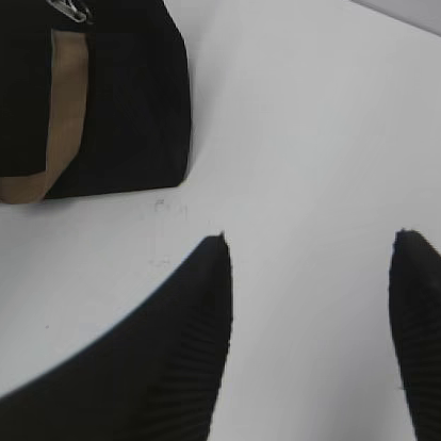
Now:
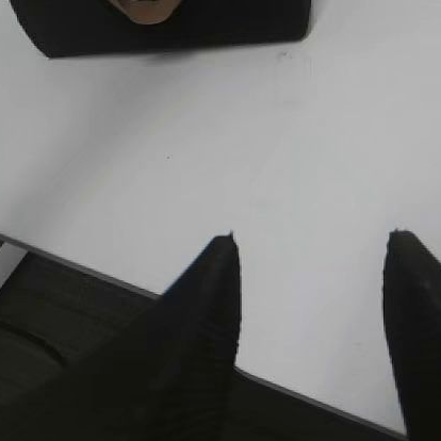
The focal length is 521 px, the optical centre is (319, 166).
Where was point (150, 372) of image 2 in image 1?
on the gripper
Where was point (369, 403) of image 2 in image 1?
out of view
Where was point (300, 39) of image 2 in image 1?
[178, 184]
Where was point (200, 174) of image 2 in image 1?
[77, 343]
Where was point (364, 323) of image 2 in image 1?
out of view
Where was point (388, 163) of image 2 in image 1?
[243, 329]
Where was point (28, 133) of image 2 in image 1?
out of view
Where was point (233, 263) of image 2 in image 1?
on the gripper
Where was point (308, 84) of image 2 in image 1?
[181, 239]
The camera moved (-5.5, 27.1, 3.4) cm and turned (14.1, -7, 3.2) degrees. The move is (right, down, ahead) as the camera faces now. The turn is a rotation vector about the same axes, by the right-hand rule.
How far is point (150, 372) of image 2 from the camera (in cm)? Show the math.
Same point in image 1: it moves with the camera, so can't triangulate
Depth by eye ≈ 6.8 cm
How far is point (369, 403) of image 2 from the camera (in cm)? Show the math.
Same point in image 1: out of view, so can't triangulate
Depth by eye ≈ 30.9 cm
